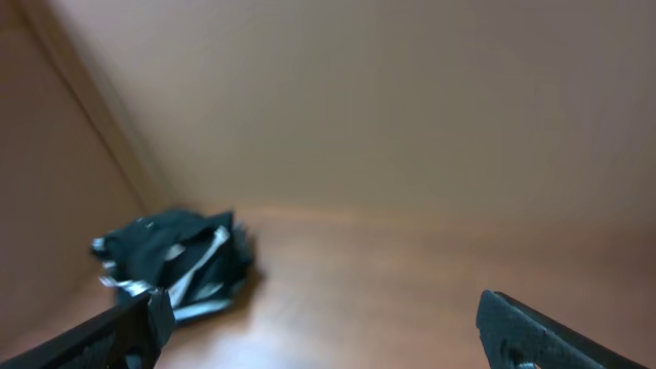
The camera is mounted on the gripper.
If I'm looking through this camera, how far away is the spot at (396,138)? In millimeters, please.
Approximately 662 millimeters
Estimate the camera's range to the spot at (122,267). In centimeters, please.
Approximately 61.1 centimeters
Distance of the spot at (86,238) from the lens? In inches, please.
Approximately 35.4 inches
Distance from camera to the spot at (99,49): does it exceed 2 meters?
No
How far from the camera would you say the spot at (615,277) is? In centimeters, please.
Approximately 50.7 centimeters
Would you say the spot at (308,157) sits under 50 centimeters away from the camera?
No
